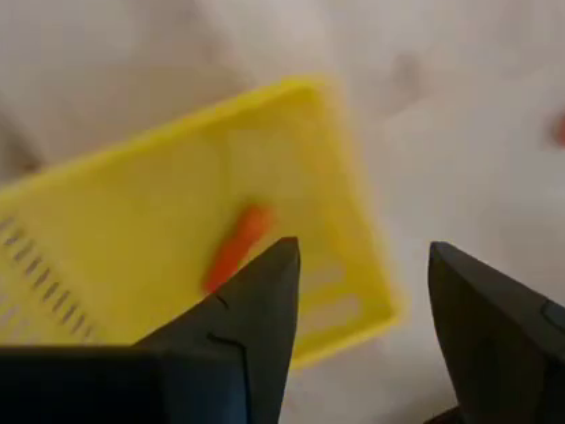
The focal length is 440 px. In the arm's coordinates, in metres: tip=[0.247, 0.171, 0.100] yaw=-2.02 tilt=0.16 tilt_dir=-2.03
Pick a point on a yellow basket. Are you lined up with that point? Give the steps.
Yellow basket: pixel (299, 138)
Going straight down, the gripper lands at: (330, 174)
Offset right in the image ≈ -0.008 m
Offset up in the image ≈ 0.002 m
Image right, in the arm's axes = (cos(yaw), sin(yaw)) = (cos(-2.02), sin(-2.02)) = (-0.434, -0.901)
Image up, in the arm's axes = (-sin(yaw), cos(yaw)) = (0.901, -0.434)
Move = offset right × image right + offset up × image up = -0.008 × (-0.434, -0.901) + 0.002 × (0.901, -0.434) = (0.005, 0.006) m
New position = tip + move = (0.247, 0.171) + (0.005, 0.006) = (0.252, 0.177) m
Length of the move = √(0.005² + 0.006²) = 0.008 m
Lined up (within 0.02 m)? 0.008 < 0.02, so yes
